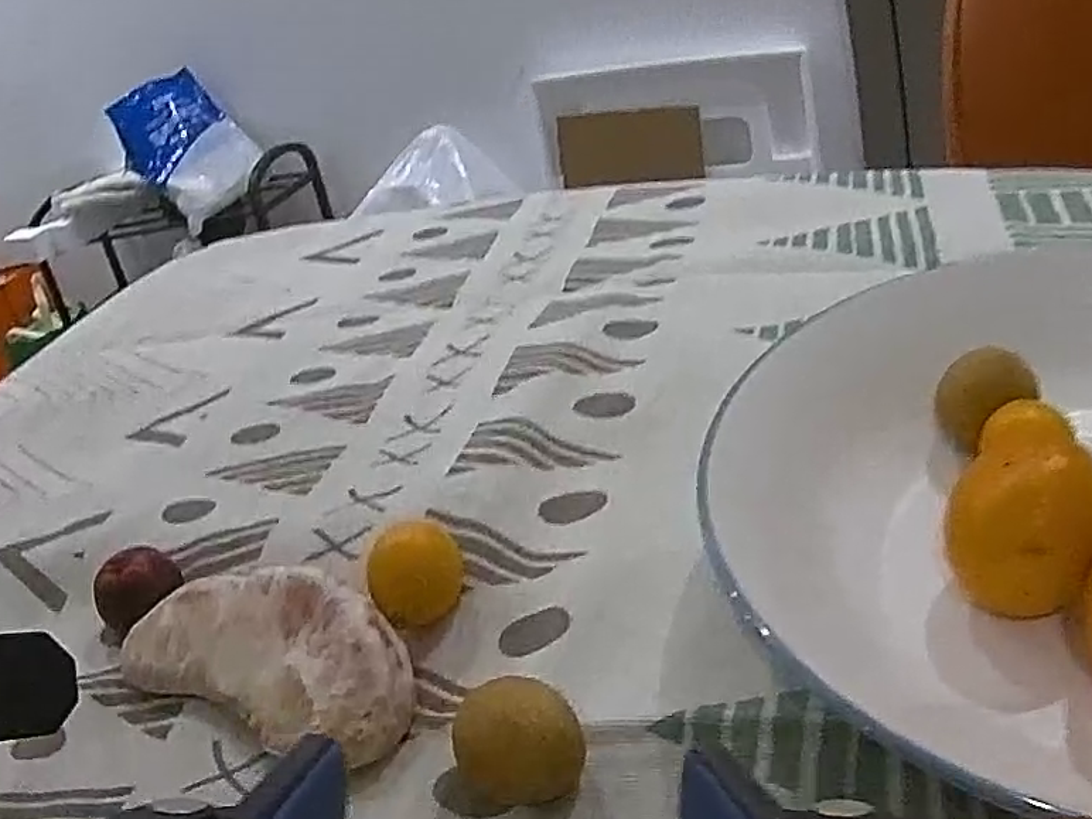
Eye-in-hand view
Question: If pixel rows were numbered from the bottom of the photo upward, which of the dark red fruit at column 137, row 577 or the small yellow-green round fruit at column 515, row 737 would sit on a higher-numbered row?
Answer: the dark red fruit

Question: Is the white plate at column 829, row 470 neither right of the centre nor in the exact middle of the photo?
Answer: no

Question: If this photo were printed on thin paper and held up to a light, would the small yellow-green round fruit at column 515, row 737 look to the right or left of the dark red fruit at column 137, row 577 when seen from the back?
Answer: left

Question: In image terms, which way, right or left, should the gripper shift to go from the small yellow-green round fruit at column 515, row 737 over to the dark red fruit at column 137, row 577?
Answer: left

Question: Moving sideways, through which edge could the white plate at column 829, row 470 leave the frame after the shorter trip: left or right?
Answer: right

